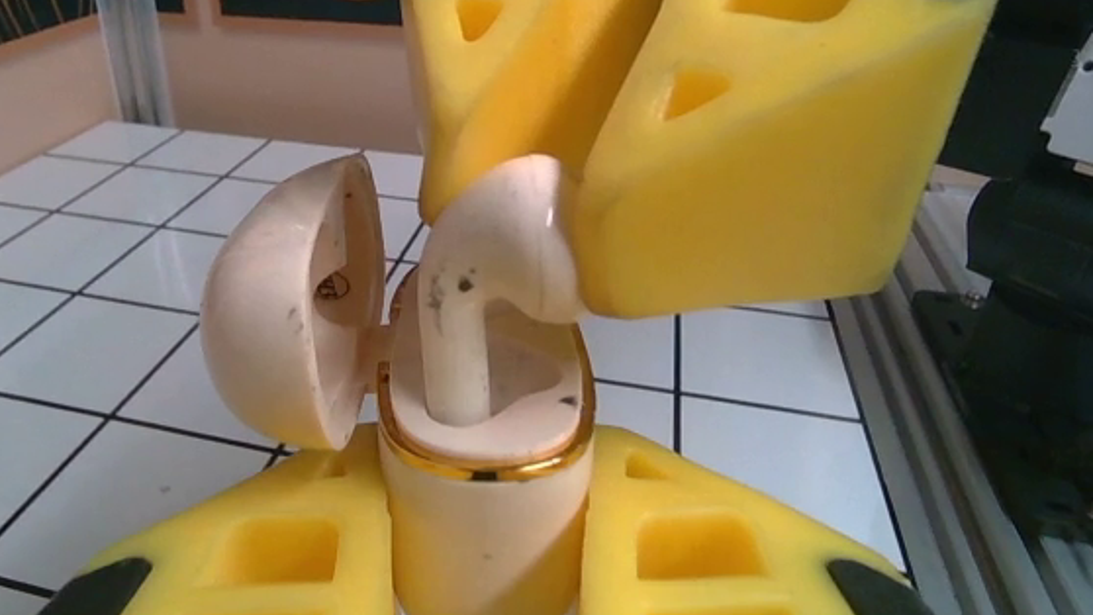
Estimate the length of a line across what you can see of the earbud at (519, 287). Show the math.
Physical size ≈ 1.5 cm
Endpoints: (418, 299), (577, 281)
Size in pixels = √((577 − 418)² + (299 − 281)²) = 160 px
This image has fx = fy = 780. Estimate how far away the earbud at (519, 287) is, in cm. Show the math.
Depth = focal length × physical size / size in pixels = 780 × 1.5 / 160 = 7.3 cm
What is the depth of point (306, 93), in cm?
82.7
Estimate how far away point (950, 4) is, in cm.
6.2
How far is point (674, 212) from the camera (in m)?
0.07
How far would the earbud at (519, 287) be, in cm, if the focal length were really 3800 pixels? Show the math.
Depth = focal length × physical size / size in pixels = 3800 × 1.5 / 160 = 35.6 cm
